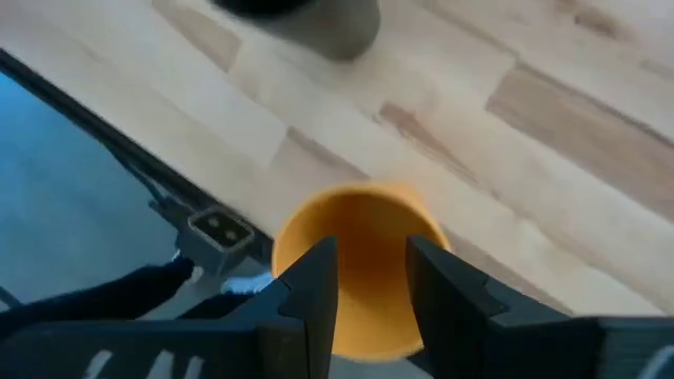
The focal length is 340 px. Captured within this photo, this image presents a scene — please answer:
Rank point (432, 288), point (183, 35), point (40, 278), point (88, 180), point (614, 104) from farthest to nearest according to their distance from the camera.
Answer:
1. point (40, 278)
2. point (88, 180)
3. point (183, 35)
4. point (614, 104)
5. point (432, 288)

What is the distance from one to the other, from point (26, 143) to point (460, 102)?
1.701 meters

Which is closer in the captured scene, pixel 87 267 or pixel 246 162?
pixel 246 162

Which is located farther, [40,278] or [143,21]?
[40,278]

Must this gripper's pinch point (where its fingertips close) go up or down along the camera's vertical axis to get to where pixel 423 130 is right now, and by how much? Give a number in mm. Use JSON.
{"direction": "up", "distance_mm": 65}

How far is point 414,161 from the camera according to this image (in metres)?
0.267

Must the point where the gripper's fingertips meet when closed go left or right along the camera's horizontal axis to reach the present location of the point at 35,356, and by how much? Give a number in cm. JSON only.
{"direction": "left", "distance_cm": 4.3}

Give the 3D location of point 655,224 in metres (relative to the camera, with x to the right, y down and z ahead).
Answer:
(0.218, 0.024, 0.236)

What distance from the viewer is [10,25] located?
0.338 meters

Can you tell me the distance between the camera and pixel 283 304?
6.2cm

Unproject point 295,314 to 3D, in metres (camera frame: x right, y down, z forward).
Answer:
(-0.008, 0.021, 0.059)

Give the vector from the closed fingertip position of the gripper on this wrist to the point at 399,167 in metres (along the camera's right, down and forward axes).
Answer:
(0.034, -0.037, 0.161)

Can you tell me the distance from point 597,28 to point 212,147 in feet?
1.006

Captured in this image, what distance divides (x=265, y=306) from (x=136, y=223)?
1.407 metres

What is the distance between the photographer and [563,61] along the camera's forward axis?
232mm

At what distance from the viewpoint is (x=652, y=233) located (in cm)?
23.7

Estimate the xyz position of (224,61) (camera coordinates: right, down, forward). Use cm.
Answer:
(-10.1, -11.0, 29.0)

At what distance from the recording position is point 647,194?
0.767 feet

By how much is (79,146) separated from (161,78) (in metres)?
1.238

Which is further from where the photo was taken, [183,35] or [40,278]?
[40,278]

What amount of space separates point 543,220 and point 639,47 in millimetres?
128

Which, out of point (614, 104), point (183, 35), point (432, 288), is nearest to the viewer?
point (432, 288)

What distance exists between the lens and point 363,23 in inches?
8.41

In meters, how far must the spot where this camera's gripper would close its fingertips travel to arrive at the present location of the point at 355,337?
0.090

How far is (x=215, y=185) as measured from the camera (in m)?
0.312

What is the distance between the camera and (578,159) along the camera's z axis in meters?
0.240

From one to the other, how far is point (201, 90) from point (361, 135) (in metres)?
0.149
